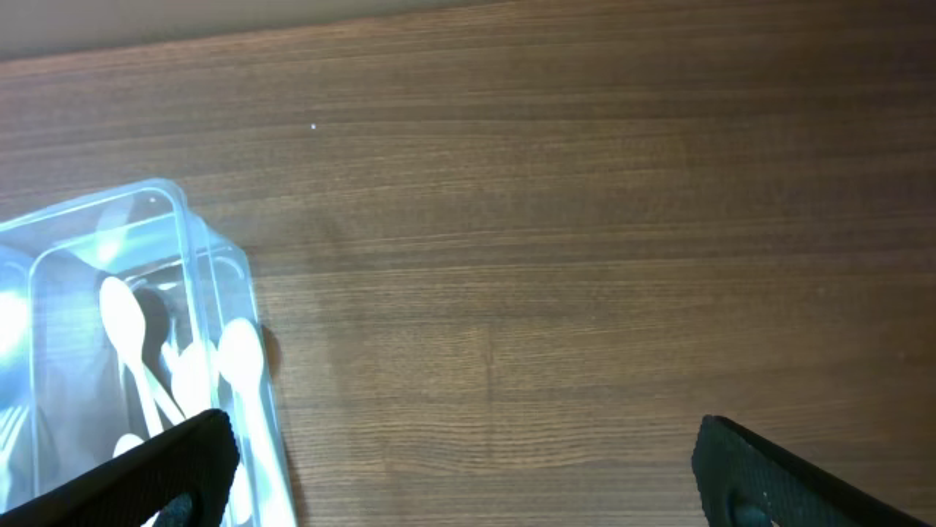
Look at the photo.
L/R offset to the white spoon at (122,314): Left by 9.9 inches
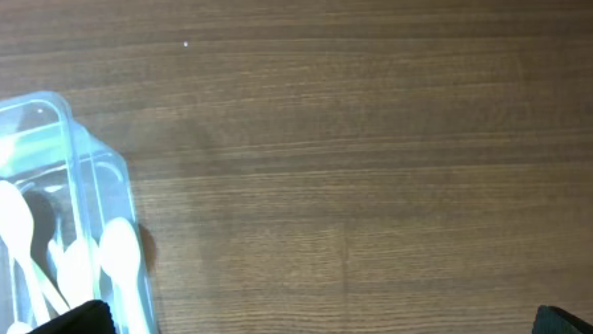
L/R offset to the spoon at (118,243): Left by 6.5 inches
